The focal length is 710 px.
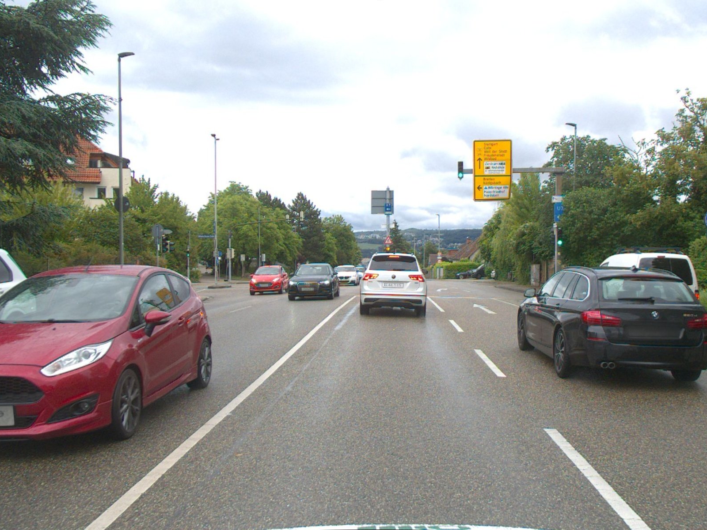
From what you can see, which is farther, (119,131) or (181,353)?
(119,131)

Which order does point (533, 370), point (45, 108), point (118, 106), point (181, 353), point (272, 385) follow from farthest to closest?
1. point (118, 106)
2. point (45, 108)
3. point (533, 370)
4. point (272, 385)
5. point (181, 353)

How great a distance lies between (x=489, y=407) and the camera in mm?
7596

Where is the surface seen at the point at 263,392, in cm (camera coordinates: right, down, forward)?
(-105, 142, 836)

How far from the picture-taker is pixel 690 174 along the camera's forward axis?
31.2m

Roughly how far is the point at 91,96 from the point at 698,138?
27196mm

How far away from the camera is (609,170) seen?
3589 centimetres

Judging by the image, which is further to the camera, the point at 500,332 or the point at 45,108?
the point at 45,108

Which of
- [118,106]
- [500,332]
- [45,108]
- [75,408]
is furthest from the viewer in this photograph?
[118,106]

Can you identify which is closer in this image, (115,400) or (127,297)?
(115,400)

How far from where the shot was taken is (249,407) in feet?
24.5

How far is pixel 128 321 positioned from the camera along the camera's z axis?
6.84m

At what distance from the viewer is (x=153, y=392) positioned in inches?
264

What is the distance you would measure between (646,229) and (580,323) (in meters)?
28.2

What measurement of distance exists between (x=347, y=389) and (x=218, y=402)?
1.52 m

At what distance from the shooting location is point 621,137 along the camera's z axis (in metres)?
33.7

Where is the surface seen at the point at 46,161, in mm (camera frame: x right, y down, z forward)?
(-8908, -2852, 20972)

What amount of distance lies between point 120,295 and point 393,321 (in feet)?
29.7

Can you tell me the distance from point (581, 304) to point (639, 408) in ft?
4.42

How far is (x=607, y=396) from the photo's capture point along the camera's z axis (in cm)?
827

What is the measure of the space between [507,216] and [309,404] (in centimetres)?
5496

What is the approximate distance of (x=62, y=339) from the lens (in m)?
6.35

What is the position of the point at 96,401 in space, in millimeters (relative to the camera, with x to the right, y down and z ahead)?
(-2188, 1110, 6157)
